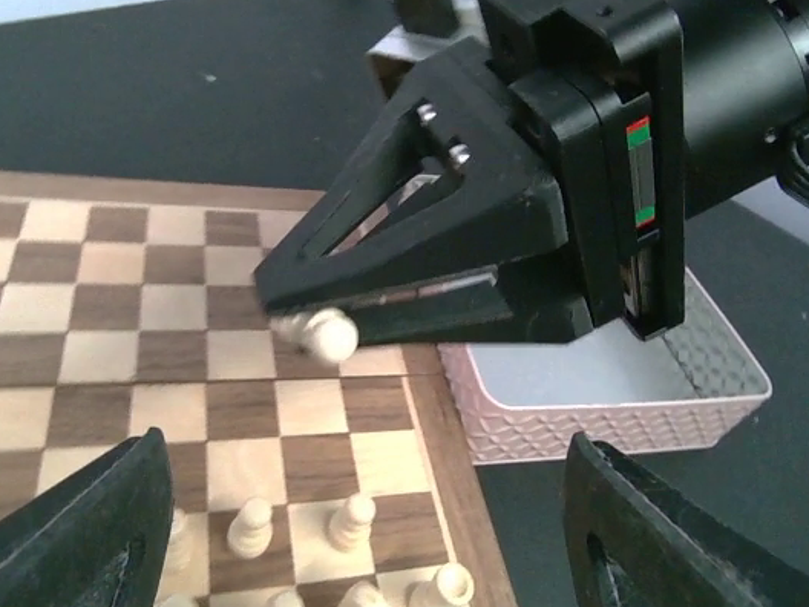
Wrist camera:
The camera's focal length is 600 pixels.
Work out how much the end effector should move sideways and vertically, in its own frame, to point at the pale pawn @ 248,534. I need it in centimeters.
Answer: left by 4.3 centimeters; down by 10.4 centimeters
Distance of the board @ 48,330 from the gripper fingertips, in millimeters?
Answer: 220 millimeters
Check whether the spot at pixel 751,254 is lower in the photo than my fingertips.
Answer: no
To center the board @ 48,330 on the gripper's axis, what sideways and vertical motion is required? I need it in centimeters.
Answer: left by 14.4 centimeters; down by 6.8 centimeters
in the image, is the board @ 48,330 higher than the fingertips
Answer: yes
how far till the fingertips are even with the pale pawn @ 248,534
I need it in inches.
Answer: 3.0 inches
